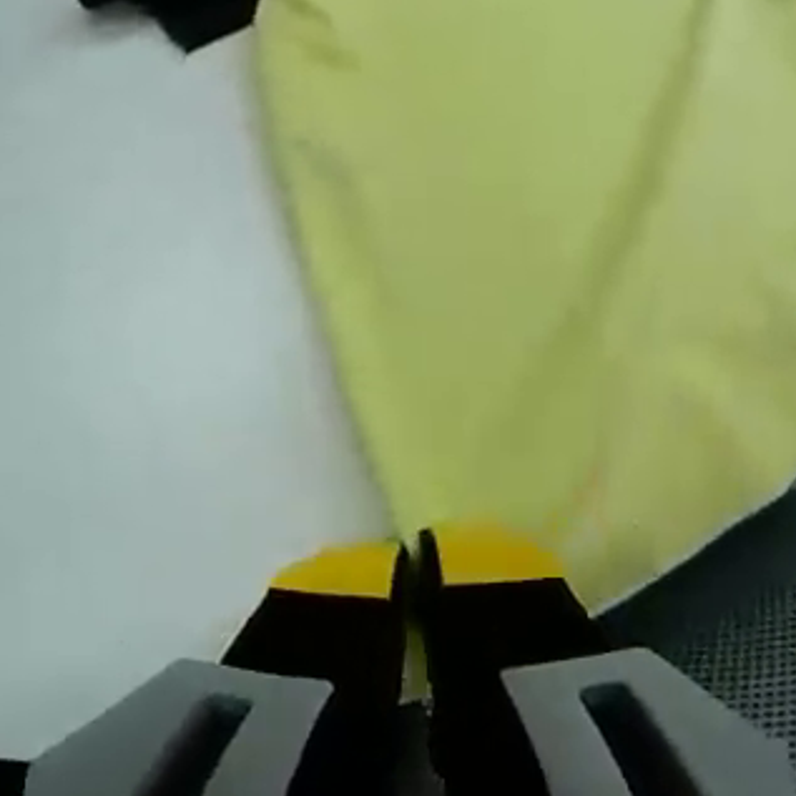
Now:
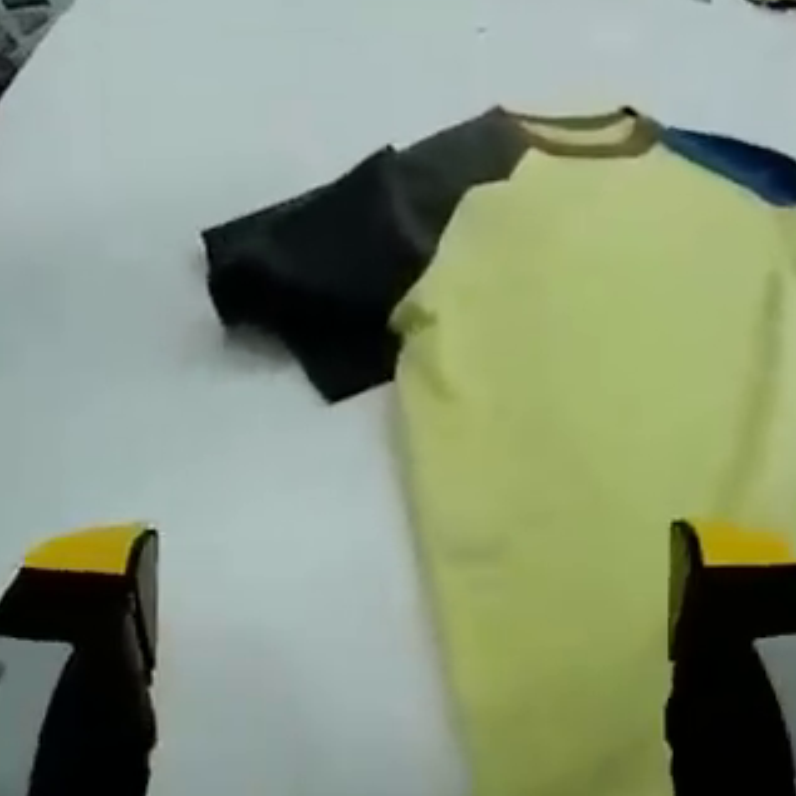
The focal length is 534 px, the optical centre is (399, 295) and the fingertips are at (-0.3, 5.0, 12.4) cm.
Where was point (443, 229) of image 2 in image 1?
out of view
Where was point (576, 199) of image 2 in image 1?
out of view
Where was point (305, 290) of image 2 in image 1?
out of view
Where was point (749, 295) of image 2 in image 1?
out of view
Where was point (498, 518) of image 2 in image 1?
[368, 136]
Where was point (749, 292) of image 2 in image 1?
out of view
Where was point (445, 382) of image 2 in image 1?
[309, 3]
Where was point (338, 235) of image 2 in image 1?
out of view
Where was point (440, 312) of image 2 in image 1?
out of view
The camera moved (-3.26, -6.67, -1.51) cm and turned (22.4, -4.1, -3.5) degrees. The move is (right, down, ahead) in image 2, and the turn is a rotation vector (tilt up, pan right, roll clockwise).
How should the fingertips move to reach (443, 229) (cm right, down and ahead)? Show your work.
In image 1: out of view, so can't triangulate
Depth by eye ~ 25.6 cm
Right of the camera = (x - centre x) * depth / focal length = (443 - 399) * 25.6 / 534 = 2.1 cm
Down from the camera = (y - centre y) * depth / focal length = (229 - 295) * 25.6 / 534 = -3.2 cm
From the fingertips = (right, down, depth) - fingertips = (2.1, -3.2, 25.6) - (-0.3, 5.0, 12.4) = (2.4, -8.2, 13.2) cm
Between the fingers? no
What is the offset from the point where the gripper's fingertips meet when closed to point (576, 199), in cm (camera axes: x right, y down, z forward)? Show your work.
In image 1: out of view, so can't triangulate
Depth by eye ~ 30.7 cm
Right of the camera ~ 10.7 cm
Down from the camera ~ -5.8 cm
From the fingertips = (right, down, depth) - fingertips = (10.7, -5.8, 30.7) - (-0.3, 5.0, 12.4) = (11.0, -10.8, 18.3) cm
Between the fingers? no
